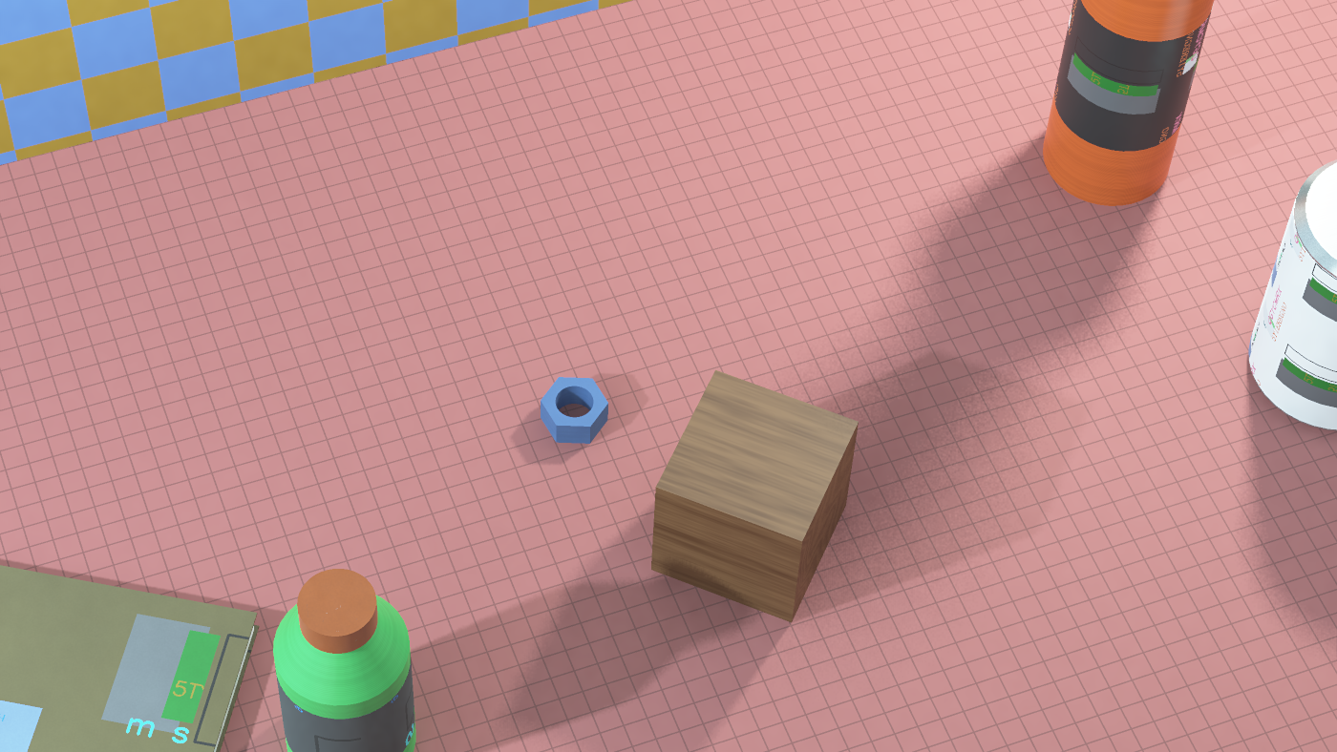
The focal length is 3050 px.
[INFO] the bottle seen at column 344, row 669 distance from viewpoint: 1.2 meters
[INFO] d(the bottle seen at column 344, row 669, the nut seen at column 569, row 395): 0.2 meters
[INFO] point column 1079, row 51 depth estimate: 1.4 meters
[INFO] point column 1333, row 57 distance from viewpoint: 1.5 meters
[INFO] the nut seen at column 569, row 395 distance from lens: 1.3 meters
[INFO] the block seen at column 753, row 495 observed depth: 1.2 meters
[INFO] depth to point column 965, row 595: 1.3 meters
